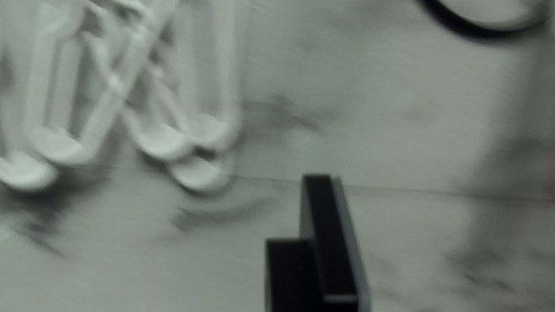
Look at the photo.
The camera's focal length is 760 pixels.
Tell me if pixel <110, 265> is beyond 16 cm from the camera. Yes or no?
Yes.
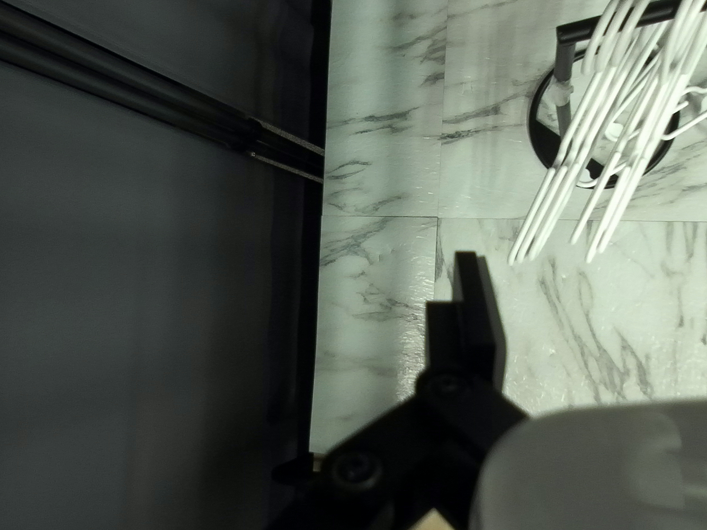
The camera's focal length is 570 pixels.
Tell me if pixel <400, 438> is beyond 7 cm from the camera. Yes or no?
Yes.
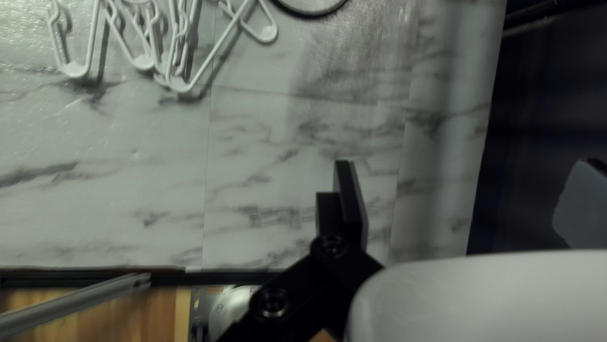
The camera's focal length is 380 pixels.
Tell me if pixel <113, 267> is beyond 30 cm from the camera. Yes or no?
Yes.
